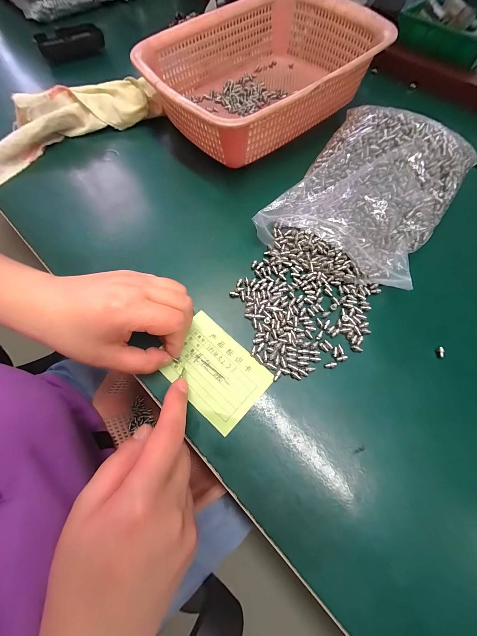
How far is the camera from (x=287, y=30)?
386 millimetres

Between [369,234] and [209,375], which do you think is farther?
[369,234]

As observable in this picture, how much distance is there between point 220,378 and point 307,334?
0.091m

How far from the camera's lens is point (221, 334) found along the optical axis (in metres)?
0.228

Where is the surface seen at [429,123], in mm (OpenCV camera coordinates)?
(206, -211, 262)

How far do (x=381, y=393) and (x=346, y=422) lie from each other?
0.181 metres

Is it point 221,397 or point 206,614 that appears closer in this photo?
point 221,397

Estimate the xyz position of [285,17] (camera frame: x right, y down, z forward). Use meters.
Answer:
(0.072, -0.467, 0.374)

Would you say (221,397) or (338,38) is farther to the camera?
(338,38)

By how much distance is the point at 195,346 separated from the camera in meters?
0.222

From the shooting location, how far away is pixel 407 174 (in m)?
0.258

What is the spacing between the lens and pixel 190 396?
20.4 centimetres

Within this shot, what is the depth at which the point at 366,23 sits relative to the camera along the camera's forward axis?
1.044 ft

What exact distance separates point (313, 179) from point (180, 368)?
10.15 inches

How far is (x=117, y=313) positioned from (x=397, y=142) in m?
0.329

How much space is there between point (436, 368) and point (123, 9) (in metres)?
1.383

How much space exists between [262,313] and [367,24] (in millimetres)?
416

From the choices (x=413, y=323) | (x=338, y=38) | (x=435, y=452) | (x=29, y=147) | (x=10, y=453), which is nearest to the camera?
(x=10, y=453)

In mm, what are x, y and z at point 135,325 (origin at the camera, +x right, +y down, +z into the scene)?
(-74, 6, 169)

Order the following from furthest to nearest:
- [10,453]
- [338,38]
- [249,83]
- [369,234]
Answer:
[249,83]
[338,38]
[369,234]
[10,453]

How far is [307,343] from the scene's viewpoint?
223 mm

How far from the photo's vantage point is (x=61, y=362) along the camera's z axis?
1.345 feet

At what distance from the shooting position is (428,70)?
15.04 inches
